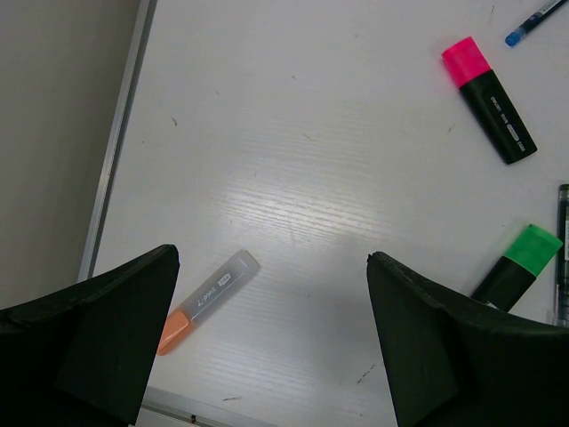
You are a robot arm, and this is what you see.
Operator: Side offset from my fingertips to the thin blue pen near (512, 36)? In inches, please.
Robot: right 7.4
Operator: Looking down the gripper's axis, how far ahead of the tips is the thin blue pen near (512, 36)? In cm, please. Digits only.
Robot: 20.8
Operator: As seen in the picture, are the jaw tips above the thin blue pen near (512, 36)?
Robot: no
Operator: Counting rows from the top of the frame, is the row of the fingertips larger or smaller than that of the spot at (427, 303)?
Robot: smaller
